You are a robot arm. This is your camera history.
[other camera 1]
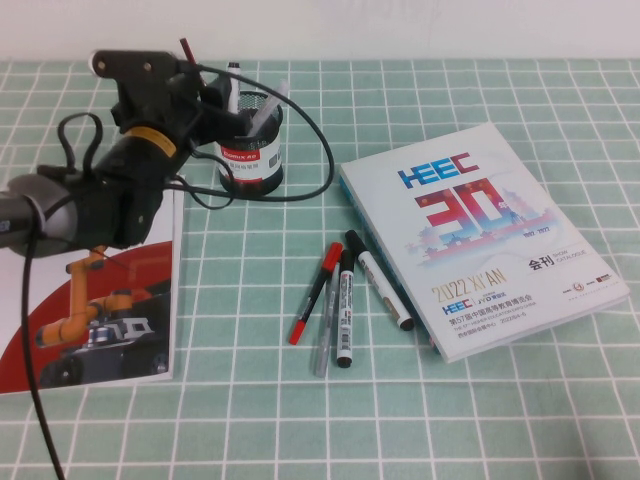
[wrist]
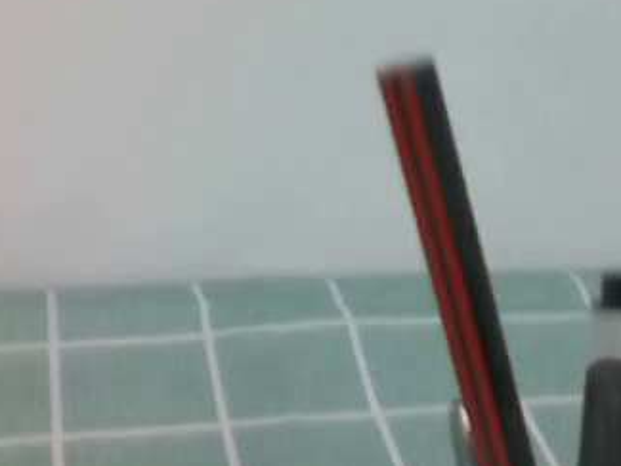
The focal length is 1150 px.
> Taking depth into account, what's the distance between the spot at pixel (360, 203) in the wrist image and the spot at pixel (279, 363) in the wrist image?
66 mm
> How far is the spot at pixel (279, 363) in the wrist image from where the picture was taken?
372 mm
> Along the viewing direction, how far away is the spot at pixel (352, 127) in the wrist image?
384 mm
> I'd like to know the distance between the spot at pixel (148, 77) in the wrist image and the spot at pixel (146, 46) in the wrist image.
10 mm
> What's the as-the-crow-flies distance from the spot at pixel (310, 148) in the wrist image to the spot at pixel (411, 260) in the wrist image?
65 mm
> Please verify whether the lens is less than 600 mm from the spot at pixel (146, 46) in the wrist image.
Yes
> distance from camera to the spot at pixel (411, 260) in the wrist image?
422 mm
